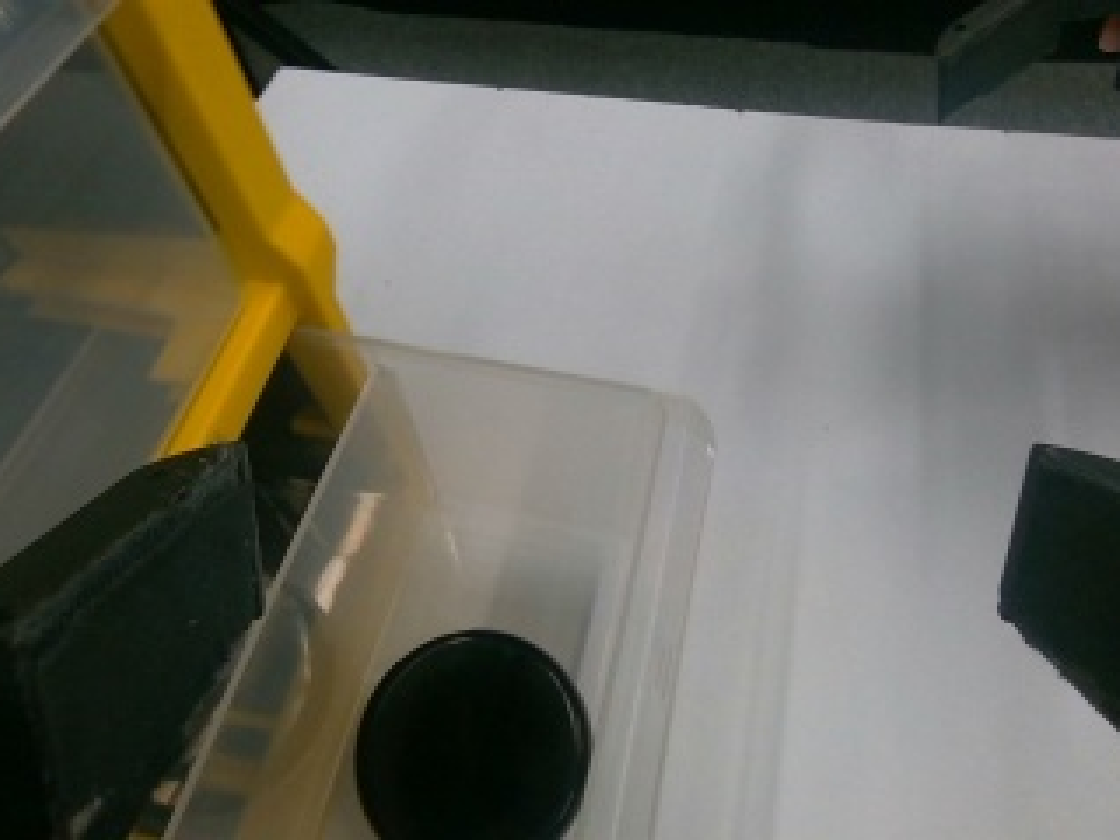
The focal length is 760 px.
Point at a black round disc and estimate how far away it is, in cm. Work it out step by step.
Pixel: (470, 736)
Opposite edges: (358, 735), (589, 735)
Size in the image = 589 - 358 = 231 px
True size ~ 6.0 cm
Distance from the camera = focal length * true size / size in the image = 760 * 6.0 / 231 = 19.7 cm
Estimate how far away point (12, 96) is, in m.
0.092
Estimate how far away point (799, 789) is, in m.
0.218
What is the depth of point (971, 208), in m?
0.332
